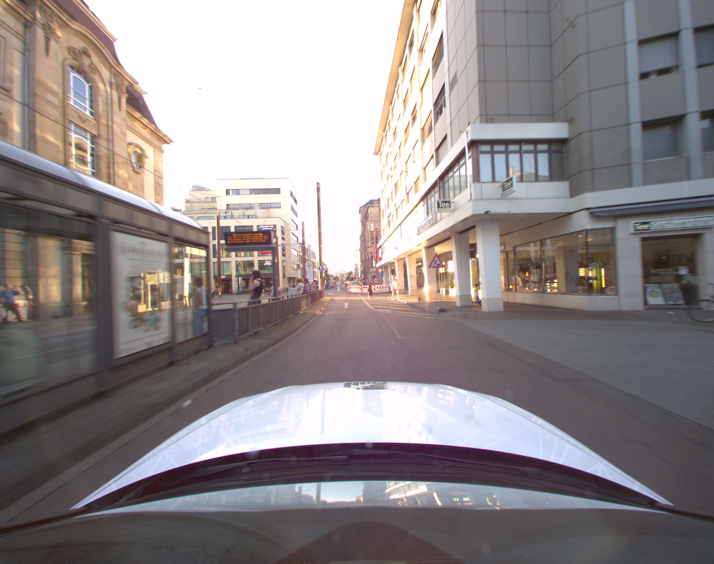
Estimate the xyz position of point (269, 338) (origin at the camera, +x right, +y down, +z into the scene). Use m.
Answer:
(-2.46, 1.51, 7.07)

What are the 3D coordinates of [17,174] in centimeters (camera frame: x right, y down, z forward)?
(-330, -101, 257)

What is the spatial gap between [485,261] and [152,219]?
476 inches

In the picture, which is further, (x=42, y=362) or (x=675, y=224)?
(x=675, y=224)

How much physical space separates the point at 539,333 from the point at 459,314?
4678mm

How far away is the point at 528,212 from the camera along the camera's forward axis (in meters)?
11.3

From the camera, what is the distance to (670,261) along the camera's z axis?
14.3 metres

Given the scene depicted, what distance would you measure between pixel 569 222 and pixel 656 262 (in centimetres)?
711

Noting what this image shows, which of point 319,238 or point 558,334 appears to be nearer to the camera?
point 558,334

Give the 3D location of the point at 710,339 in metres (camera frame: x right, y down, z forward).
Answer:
(7.59, 1.28, 5.83)

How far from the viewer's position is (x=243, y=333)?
6637 mm

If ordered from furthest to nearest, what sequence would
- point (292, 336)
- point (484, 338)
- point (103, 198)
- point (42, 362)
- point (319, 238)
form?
1. point (319, 238)
2. point (292, 336)
3. point (484, 338)
4. point (103, 198)
5. point (42, 362)

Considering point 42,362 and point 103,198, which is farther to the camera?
point 103,198

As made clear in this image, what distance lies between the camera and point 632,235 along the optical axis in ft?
34.1

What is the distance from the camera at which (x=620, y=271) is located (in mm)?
10495

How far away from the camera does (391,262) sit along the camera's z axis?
36.8 m

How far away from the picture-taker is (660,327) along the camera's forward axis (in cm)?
739

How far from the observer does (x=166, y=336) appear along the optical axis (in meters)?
4.49

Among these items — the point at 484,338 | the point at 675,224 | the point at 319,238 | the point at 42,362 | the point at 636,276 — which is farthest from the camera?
the point at 319,238

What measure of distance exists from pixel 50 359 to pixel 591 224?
15.2m

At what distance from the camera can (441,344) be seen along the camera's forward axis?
6462 mm

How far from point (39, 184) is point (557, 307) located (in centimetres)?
1600

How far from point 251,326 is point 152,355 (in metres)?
2.93
